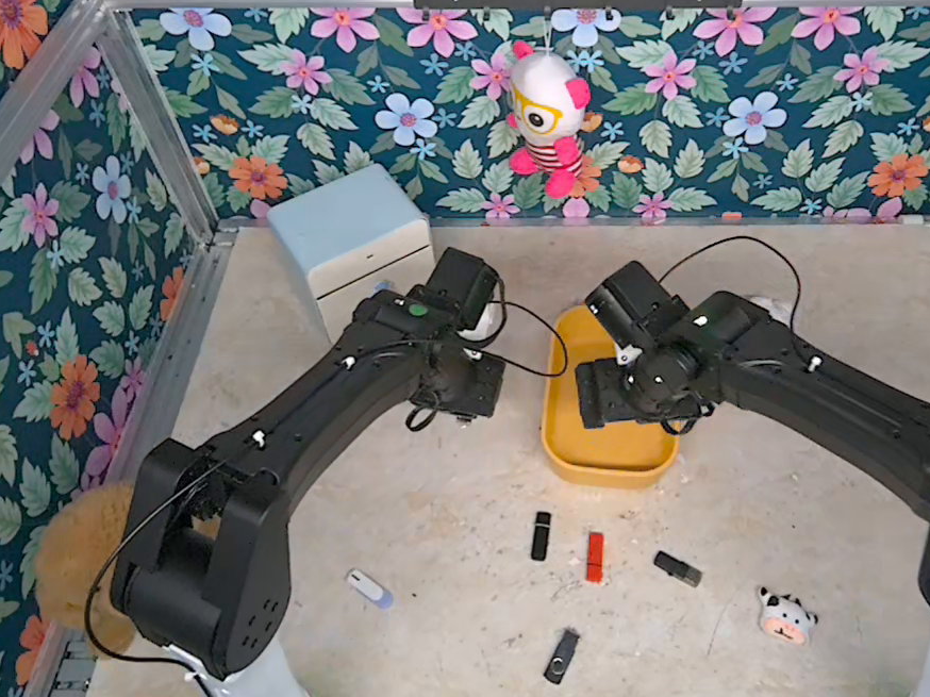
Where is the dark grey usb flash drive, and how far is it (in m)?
(669, 564), 0.886 m
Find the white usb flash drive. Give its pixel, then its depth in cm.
(362, 582), 87.2 cm
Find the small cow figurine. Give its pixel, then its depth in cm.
(787, 619), 82.6 cm
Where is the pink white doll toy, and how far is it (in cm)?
(550, 105), 99.1 cm
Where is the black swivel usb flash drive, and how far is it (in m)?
(558, 666), 0.813 m
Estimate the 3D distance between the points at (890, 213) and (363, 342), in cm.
97.7
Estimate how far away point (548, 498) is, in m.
0.943
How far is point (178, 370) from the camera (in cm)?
108.7
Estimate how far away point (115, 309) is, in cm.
104.1
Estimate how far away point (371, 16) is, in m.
0.997
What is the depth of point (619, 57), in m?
1.048
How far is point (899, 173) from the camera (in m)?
1.205
